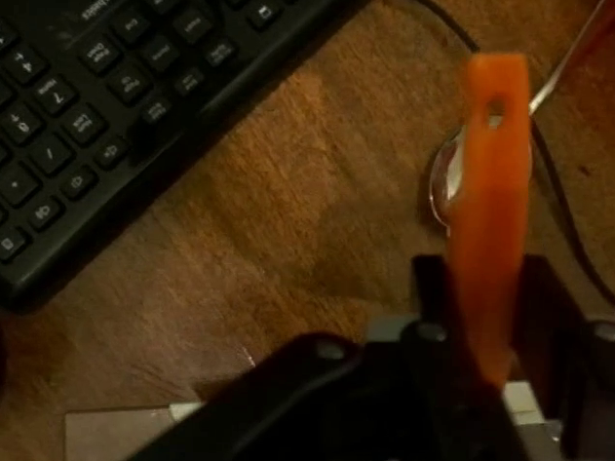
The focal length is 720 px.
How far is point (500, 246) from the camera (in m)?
0.152
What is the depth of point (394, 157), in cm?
34.3
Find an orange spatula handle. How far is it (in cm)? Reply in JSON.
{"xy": [494, 167], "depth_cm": 14.7}
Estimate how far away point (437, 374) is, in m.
0.111
